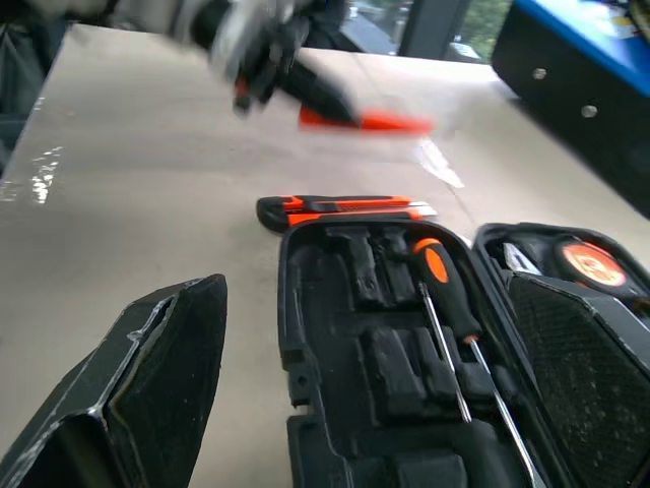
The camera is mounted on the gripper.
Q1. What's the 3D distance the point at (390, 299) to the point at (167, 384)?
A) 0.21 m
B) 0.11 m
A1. A

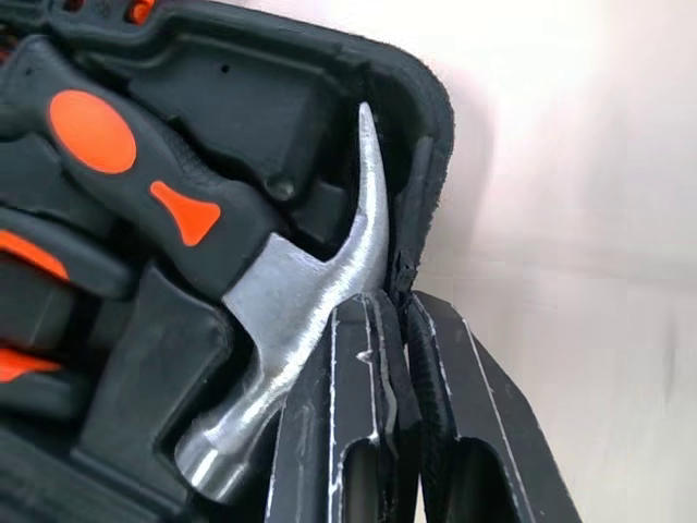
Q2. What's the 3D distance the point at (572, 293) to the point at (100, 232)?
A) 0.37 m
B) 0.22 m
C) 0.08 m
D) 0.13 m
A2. D

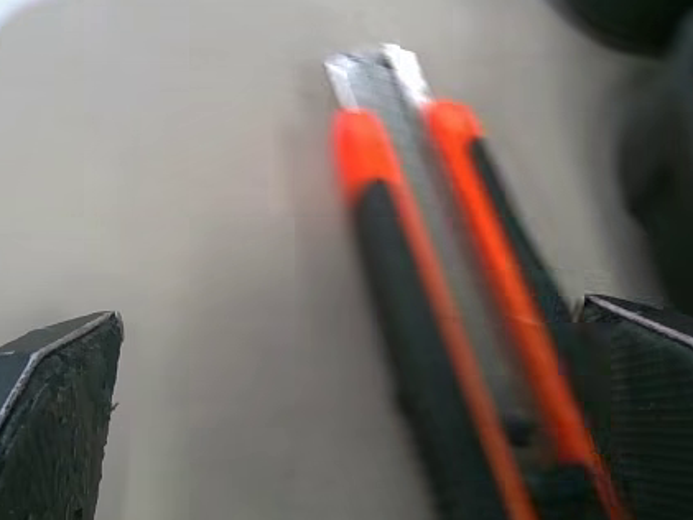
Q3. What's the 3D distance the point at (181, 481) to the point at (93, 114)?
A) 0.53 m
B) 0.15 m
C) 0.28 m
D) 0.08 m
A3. D

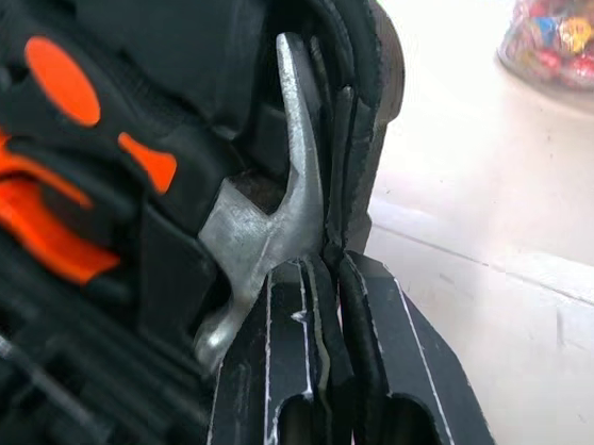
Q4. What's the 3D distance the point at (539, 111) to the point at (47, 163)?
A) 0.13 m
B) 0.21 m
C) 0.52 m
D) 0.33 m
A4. D

